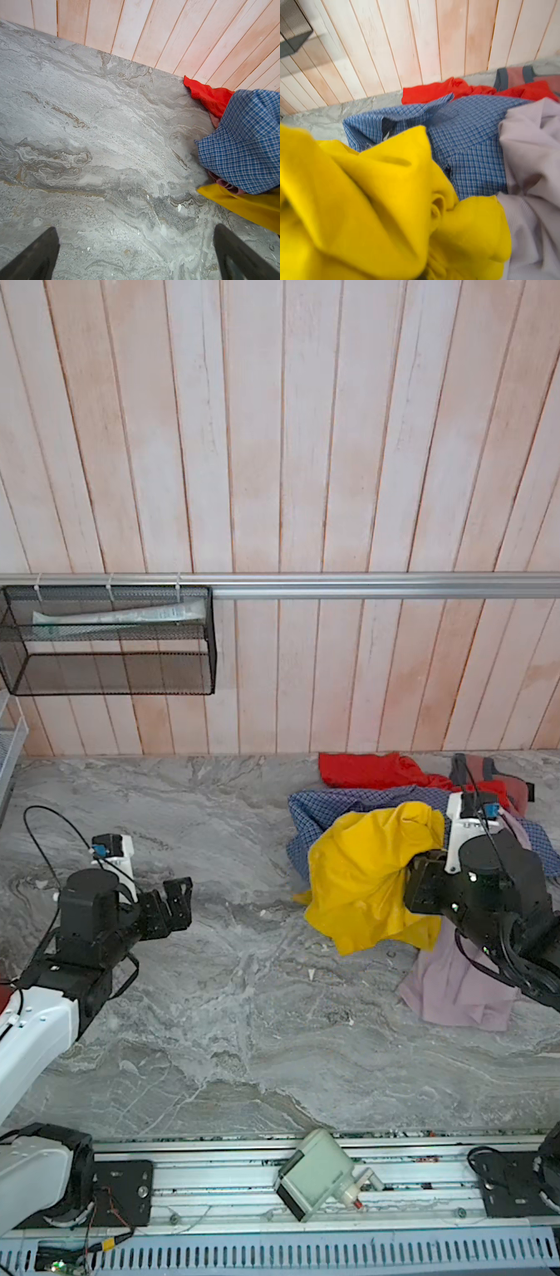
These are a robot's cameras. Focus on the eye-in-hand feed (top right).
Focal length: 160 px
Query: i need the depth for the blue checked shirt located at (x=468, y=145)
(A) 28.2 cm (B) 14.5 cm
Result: A
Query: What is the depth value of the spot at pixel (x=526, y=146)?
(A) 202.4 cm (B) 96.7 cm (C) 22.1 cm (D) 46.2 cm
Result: C
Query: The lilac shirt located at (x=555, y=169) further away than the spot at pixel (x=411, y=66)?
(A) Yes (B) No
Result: B
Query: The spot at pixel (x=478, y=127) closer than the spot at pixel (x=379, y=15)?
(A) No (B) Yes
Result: B
